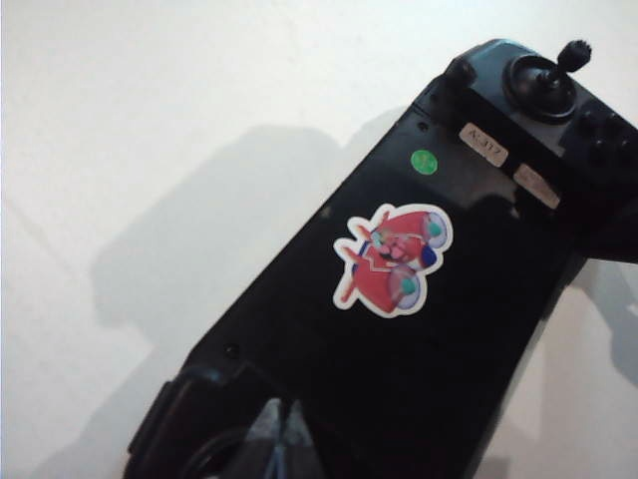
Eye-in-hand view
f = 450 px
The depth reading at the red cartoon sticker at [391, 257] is 141 millimetres.
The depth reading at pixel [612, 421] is 185 millimetres.
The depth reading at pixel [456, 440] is 124 millimetres.
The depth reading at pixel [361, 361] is 125 millimetres.
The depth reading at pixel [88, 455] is 126 millimetres.
